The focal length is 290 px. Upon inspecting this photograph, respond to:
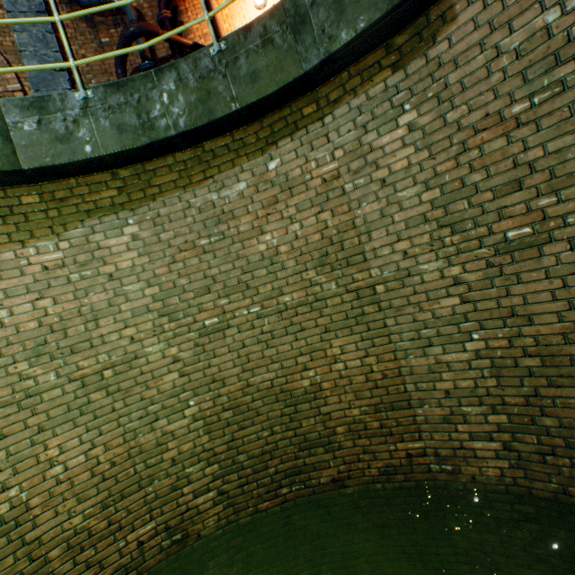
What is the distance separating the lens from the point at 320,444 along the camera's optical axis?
3.38 m

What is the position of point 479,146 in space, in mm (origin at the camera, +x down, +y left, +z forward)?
(-1156, -1577, 2363)

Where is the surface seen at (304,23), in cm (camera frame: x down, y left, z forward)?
(-237, -15, 258)

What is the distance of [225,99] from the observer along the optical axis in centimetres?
289

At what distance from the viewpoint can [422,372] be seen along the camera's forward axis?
297cm

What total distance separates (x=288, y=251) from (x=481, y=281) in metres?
1.89

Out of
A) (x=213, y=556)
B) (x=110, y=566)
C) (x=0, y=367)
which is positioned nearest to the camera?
(x=0, y=367)

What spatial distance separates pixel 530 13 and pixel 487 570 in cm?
502

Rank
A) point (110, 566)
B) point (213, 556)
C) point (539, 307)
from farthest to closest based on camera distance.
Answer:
point (213, 556) > point (110, 566) > point (539, 307)

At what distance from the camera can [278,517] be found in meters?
3.45

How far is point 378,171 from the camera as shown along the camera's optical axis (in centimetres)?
282

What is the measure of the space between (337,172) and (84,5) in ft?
22.8

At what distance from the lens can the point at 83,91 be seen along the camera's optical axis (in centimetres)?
287

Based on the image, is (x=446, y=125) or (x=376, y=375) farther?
(x=376, y=375)

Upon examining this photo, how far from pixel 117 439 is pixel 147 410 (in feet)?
1.34

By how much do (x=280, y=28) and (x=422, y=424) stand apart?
4170mm

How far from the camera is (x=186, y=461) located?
3.30 metres

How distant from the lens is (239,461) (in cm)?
341

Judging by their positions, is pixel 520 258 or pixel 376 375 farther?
pixel 376 375

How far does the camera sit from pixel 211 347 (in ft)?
11.0

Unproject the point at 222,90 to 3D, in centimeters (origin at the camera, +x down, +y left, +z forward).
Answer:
(-198, 65, 288)

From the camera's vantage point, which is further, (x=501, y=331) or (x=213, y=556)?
(x=213, y=556)

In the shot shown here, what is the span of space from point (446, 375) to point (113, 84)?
4.46 meters
